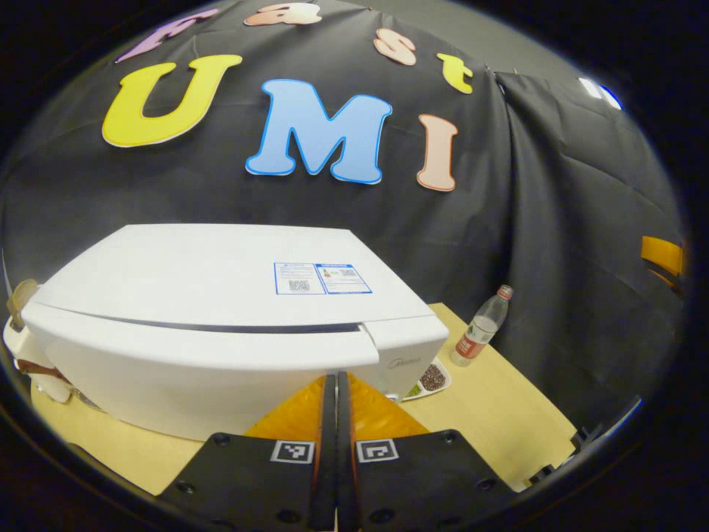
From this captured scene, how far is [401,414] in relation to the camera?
0.090 meters

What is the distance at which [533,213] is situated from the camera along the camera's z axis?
0.718 m

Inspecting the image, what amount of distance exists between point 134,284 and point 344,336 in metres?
0.204

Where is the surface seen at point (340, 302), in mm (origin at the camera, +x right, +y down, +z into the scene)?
(-12, 36, 204)

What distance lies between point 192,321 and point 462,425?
0.496 m

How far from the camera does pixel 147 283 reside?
157mm

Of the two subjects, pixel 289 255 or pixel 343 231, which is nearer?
pixel 289 255

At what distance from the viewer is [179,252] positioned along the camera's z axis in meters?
0.226

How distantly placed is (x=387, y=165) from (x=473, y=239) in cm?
46.7

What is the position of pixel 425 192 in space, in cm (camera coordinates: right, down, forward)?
(23.4, -26.9, 71.0)

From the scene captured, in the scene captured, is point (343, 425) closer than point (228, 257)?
Yes

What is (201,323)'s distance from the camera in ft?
0.456

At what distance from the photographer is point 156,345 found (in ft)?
0.344

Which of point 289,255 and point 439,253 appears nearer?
point 289,255

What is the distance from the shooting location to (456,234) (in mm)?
801

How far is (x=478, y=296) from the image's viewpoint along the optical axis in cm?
96.0

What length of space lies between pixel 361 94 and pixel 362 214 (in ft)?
1.354
